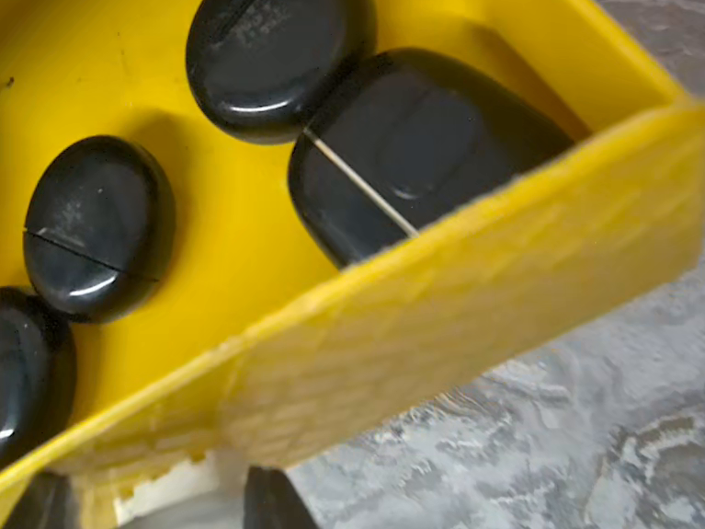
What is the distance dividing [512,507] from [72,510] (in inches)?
8.25

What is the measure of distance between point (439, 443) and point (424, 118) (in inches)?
7.33

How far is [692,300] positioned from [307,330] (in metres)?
0.212

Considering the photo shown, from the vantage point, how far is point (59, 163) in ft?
0.536

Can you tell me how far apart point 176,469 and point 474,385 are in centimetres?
18.9

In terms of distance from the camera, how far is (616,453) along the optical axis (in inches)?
10.44

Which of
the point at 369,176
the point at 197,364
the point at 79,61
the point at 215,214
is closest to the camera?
the point at 197,364

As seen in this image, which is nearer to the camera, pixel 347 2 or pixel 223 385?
pixel 223 385

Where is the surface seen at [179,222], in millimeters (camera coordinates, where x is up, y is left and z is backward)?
(10, 48, -167)

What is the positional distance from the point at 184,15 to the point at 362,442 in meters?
0.192

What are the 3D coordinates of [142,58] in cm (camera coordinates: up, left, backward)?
(6.1, 6.6, -18.2)

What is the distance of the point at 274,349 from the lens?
91mm

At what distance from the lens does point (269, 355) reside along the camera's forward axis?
0.301 feet

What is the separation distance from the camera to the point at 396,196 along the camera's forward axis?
0.127 metres

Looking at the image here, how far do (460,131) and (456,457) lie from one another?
186 millimetres

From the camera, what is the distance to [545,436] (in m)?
0.274

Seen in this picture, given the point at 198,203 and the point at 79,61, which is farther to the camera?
the point at 79,61

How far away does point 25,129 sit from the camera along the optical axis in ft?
0.649

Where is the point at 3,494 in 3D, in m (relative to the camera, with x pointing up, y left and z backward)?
(-0.036, 0.056, -0.095)

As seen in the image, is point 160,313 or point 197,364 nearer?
point 197,364

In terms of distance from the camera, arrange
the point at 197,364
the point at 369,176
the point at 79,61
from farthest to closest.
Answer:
the point at 79,61 → the point at 369,176 → the point at 197,364

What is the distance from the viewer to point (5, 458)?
15.5 centimetres

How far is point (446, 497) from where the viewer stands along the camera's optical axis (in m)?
0.282
